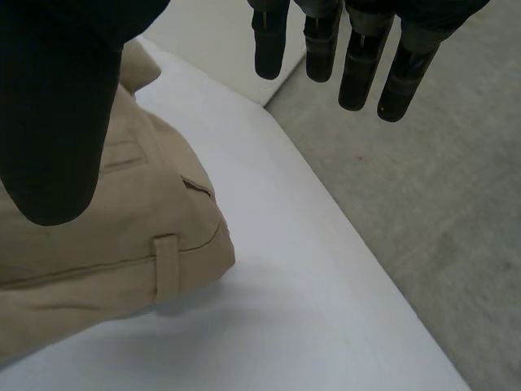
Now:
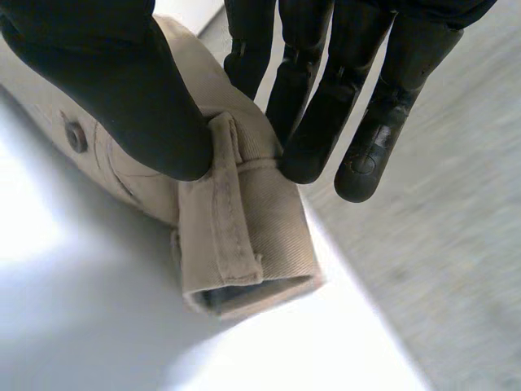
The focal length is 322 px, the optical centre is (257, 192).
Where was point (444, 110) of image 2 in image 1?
out of view
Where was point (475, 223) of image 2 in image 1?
out of view
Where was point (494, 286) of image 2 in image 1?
out of view
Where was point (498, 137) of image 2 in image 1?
out of view
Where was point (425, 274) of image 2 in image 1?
out of view
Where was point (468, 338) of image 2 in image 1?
out of view
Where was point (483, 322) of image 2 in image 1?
out of view
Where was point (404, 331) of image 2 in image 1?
out of view
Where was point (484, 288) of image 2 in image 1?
out of view
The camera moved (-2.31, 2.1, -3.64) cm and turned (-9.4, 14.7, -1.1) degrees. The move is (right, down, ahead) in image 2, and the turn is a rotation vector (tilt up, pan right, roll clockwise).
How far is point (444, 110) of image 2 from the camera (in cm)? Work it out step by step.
Match in image 1: out of view, so can't triangulate
Depth by eye ≈ 55.7 cm
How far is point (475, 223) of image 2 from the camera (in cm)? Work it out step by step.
Match in image 1: out of view, so can't triangulate
Depth by eye ≈ 51.2 cm
